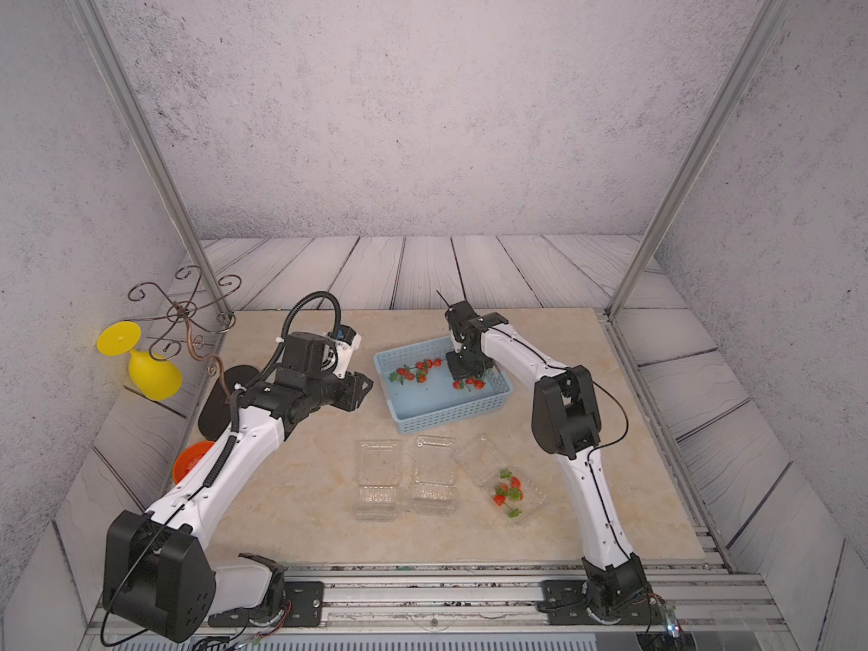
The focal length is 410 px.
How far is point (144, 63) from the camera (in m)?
0.782
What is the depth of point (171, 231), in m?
1.008
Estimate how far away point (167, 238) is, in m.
0.978
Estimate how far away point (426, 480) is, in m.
0.899
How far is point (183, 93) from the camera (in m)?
0.822
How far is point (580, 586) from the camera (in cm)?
75.6
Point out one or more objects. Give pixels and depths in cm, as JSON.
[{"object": "dark wire jewellery stand", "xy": [185, 308], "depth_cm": 80.2}, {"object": "aluminium base rail", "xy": [353, 594], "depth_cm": 76.0}, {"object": "yellow plastic goblet", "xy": [154, 375], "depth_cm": 78.9}]
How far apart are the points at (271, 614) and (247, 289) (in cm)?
84.4
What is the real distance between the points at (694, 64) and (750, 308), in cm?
48.3
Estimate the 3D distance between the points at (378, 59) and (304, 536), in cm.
94.7
